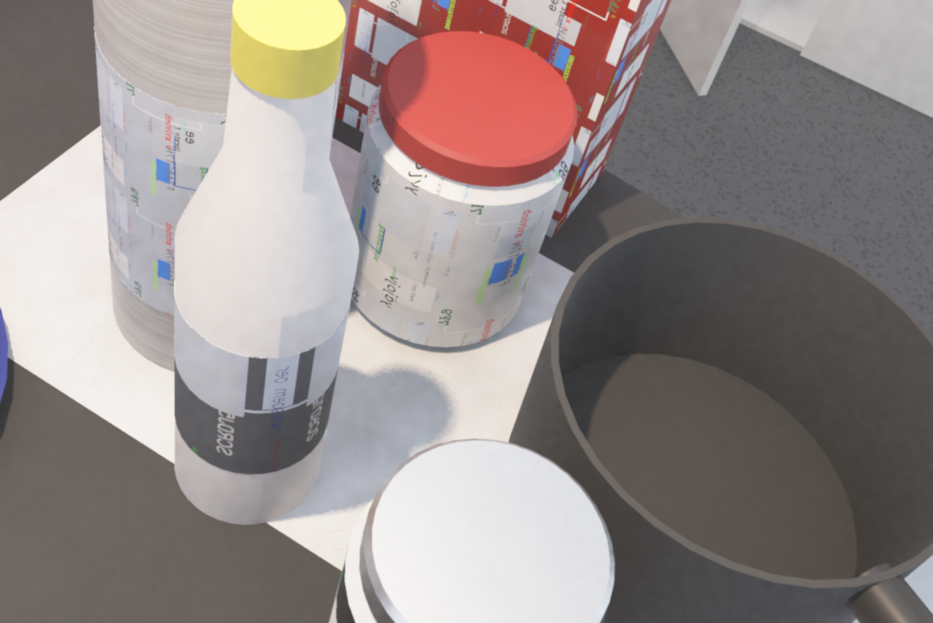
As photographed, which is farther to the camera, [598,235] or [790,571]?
[598,235]

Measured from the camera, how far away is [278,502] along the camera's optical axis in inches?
18.22

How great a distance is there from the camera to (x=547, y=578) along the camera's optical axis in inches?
12.55

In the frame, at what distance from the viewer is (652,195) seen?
1692mm

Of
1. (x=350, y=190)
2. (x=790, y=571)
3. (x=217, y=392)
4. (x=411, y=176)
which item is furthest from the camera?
(x=350, y=190)

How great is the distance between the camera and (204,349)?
38.5cm

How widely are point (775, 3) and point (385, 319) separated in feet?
5.639

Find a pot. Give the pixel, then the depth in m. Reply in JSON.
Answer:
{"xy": [741, 426], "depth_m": 0.545}

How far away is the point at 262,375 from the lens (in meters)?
0.389

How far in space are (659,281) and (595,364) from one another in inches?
2.21

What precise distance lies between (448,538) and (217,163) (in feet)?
0.433

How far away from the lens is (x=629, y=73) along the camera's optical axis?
1.821 feet

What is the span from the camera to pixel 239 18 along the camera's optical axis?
0.306 metres

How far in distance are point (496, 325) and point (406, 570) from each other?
240 millimetres

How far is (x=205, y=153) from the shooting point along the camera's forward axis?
404 millimetres

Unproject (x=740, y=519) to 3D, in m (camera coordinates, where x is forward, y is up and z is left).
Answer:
(0.512, -0.092, -0.121)

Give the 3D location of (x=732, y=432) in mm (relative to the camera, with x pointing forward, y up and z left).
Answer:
(541, -57, -124)

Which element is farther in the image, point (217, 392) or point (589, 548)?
point (217, 392)
